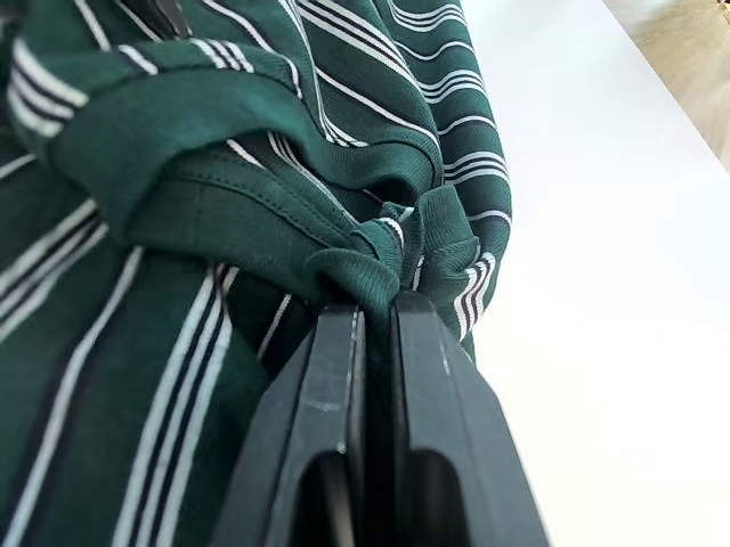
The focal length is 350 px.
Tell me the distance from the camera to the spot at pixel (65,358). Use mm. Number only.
63
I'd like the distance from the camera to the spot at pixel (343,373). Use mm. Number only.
61
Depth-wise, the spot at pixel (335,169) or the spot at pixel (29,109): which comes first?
spot at pixel (29,109)
